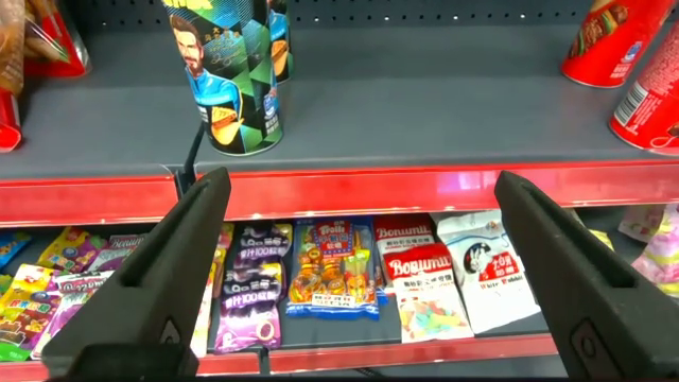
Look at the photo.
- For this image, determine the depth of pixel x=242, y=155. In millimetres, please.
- 295 millimetres
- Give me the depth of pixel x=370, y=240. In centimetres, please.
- 69.6 centimetres
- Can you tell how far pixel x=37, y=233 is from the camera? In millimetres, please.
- 707 millimetres
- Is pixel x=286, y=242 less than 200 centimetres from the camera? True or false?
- true
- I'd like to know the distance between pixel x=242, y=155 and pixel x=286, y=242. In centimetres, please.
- 41.5 centimetres
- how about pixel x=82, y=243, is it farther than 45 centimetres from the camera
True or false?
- true
